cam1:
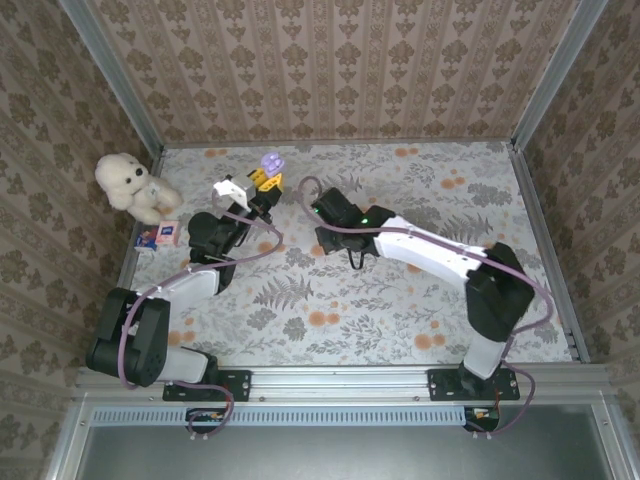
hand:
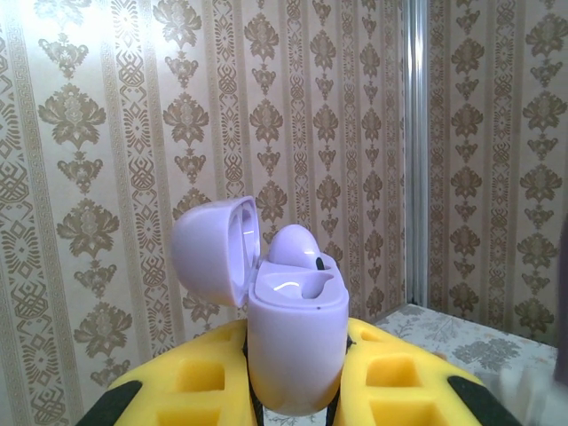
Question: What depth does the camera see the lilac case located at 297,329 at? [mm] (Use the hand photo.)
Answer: The distance between the lens and the lilac case located at 297,329 is 61 mm.

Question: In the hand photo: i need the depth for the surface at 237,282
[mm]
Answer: Measured from the camera, the surface at 237,282 is 72 mm away.

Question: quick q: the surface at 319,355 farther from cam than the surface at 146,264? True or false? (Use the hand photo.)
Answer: false

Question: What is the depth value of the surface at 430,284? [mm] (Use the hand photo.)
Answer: The distance between the lens and the surface at 430,284 is 877 mm.

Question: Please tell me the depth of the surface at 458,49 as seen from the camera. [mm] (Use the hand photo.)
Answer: The surface at 458,49 is at a depth of 746 mm.

